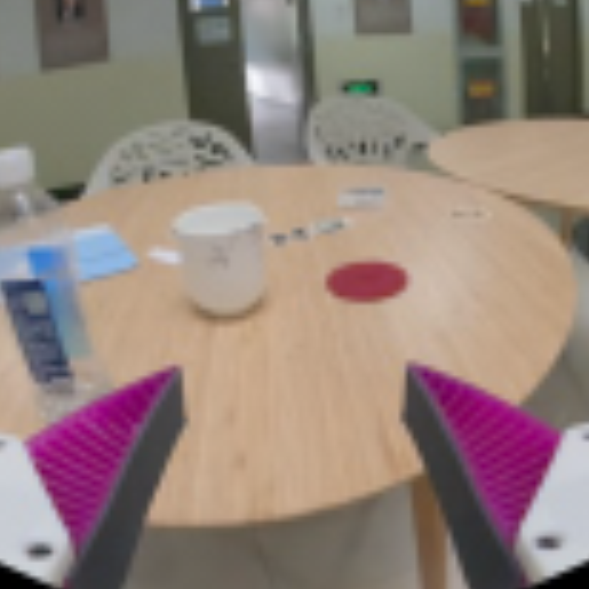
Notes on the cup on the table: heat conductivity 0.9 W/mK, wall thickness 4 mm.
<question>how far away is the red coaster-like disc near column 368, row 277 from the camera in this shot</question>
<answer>approximately 567mm</answer>
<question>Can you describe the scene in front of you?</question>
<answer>I'm facing a round wooden table with a white cup, a flat red disc, clear plastic bottles on the left and some small flat pieces on it. My two gripper fingers, with magenta ridged inner parts, show at the bottom of the view. Behind the table are white chairs with cut-out patterns, another wooden table and a wall with doors.</answer>
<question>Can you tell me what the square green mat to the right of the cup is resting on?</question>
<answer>The mat to the right of the cup is round and red, not square and green, and it rests on the wooden table.</answer>
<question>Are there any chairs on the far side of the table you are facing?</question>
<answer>Yes, there are.</answer>
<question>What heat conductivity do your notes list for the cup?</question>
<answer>0.9 W/mK</answer>
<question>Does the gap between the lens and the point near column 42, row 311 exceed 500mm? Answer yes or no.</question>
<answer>no</answer>
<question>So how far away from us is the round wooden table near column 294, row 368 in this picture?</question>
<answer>approximately 428mm</answer>
